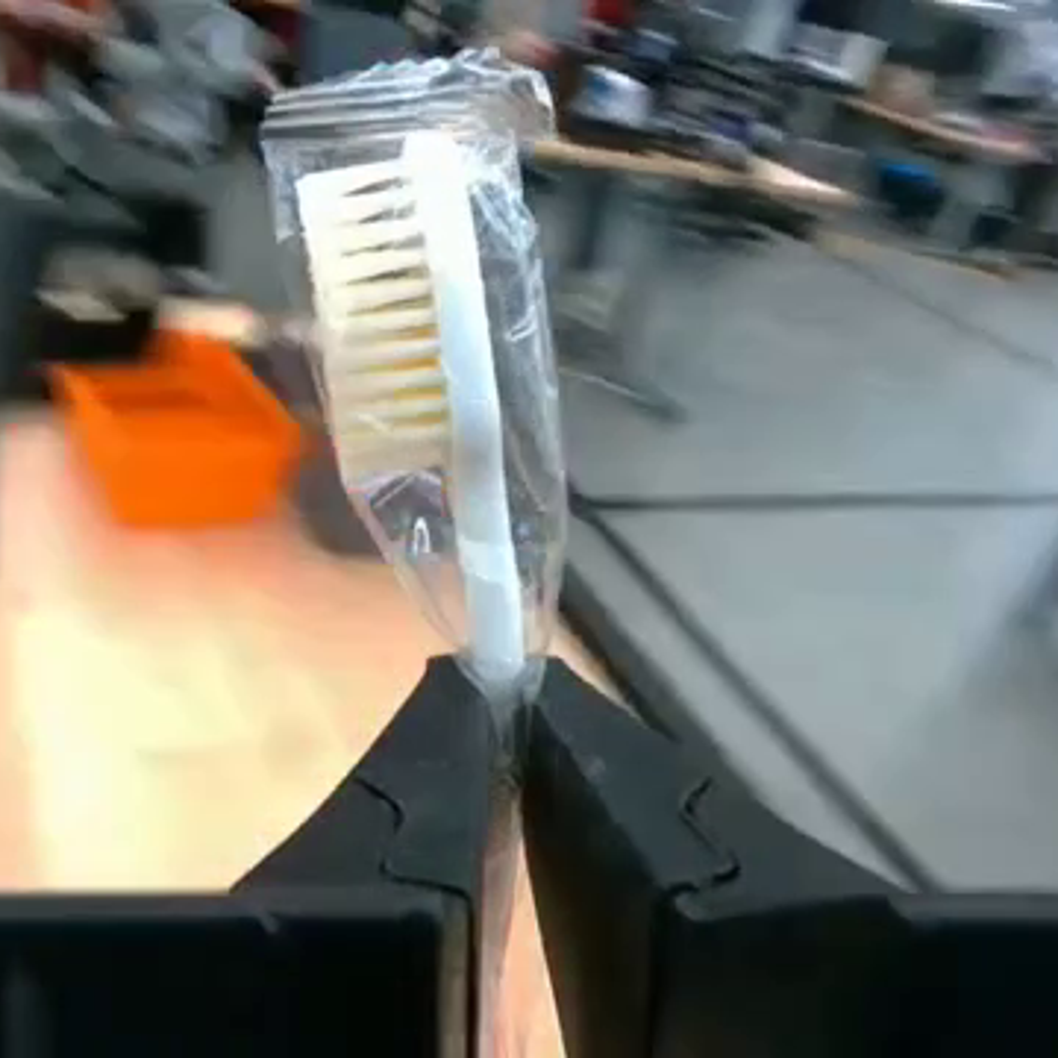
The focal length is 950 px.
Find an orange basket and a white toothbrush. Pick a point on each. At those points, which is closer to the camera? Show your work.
Orange basket: at (213, 451), depth: about 52.8 cm
White toothbrush: at (409, 377), depth: about 8.7 cm
Compare the depths: 8.7 < 52.8
Closer to the camera: white toothbrush
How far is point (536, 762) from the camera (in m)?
0.09
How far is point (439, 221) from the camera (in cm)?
8.6
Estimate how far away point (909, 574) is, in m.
2.58
